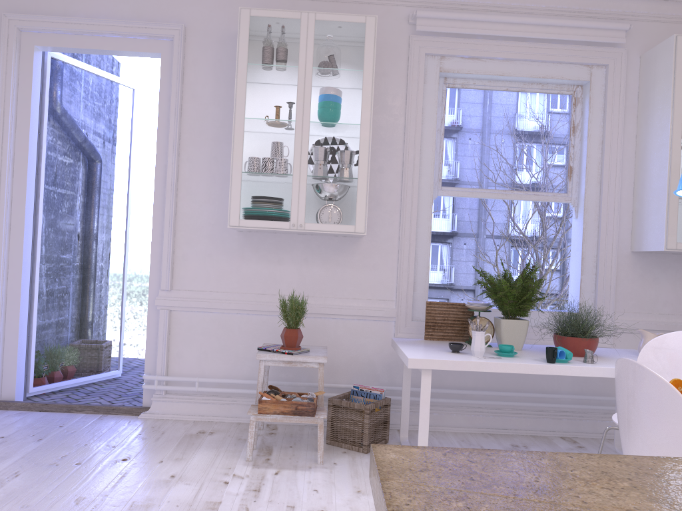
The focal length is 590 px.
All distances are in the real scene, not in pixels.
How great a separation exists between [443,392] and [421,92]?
1978 millimetres

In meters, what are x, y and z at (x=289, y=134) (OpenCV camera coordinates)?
(-0.30, -0.71, 3.49)

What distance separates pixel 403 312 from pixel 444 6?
6.69 ft

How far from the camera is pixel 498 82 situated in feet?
13.3

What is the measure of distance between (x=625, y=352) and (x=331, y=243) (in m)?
1.90

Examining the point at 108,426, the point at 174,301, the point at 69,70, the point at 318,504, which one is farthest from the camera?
the point at 69,70

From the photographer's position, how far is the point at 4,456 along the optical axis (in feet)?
9.81

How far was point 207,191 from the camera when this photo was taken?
3869mm

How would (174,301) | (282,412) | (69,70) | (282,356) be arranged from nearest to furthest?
(282,412), (282,356), (174,301), (69,70)

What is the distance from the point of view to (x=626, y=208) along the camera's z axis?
394 cm

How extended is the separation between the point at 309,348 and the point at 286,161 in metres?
1.11

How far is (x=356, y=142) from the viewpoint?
3.50m

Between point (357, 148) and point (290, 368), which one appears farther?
point (290, 368)

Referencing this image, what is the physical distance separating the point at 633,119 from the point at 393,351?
2.23 m

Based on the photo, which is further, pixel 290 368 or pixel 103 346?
pixel 103 346

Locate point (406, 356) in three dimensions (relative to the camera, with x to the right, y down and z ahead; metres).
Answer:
(0.33, 0.50, 2.95)

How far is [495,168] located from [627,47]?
1.17m

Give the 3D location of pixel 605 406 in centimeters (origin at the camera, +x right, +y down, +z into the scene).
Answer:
(173, 99, 387)

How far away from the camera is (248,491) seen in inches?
107

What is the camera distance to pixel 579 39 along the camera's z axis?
3.84 meters

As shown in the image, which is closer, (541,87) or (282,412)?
(282,412)

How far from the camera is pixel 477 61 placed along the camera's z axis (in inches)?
156

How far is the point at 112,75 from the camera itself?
184 inches
